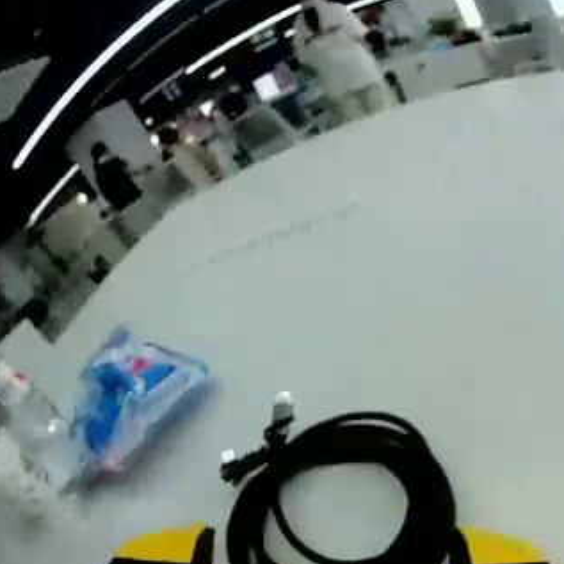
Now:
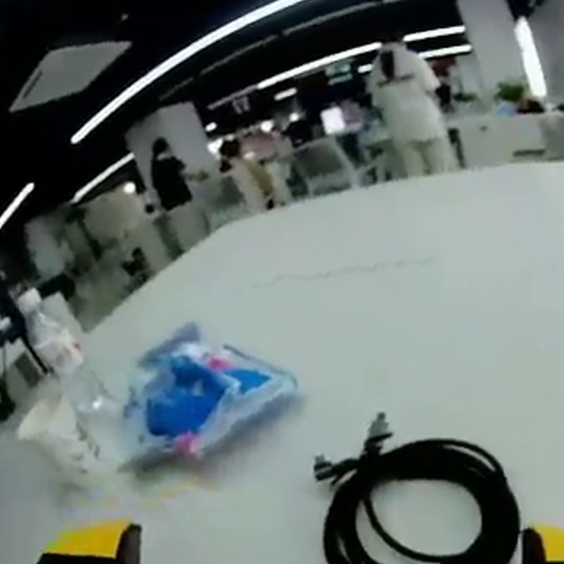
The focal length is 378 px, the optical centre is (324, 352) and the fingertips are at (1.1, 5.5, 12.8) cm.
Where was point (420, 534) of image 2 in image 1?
[337, 534]
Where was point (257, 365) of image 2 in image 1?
[172, 359]
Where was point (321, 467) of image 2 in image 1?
[225, 466]
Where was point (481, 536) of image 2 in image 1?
[406, 524]
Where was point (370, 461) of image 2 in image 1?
[277, 452]
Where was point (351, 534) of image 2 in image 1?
[260, 546]
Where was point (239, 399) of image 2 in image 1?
[144, 401]
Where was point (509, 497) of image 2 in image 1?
[436, 468]
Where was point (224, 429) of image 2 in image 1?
[137, 436]
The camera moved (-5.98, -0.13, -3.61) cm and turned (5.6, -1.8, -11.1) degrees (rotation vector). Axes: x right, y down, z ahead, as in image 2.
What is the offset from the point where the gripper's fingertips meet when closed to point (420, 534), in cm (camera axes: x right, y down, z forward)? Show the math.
Match in image 1: (337, 534)
Lens distortion: too large to triangulate
Depth by eye ≈ 18.8 cm
Right of the camera ≈ 5.3 cm
Down from the camera ≈ 10.1 cm
Offset = (right, down, depth) - fingertips = (5.3, 10.1, 18.8) - (1.1, 5.5, 12.8) = (4.2, 4.6, 6.0) cm
Would the fingertips close on that exact spot? no
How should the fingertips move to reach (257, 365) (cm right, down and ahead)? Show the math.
Match in image 1: (172, 359)
Lens distortion: too large to triangulate
Depth by eye ≈ 34.7 cm
Right of the camera = (x - centre x) × depth / focal length = (257 - 324) × 34.7 / 378 = -6.2 cm
Down from the camera = (y - centre y) × depth / focal length = (365 - 352) × 34.7 / 378 = 1.2 cm
Offset = (right, down, depth) - fingertips = (-6.2, 1.2, 34.7) - (1.1, 5.5, 12.8) = (-7.3, -4.3, 21.9) cm
Would the fingertips close on that exact spot? no
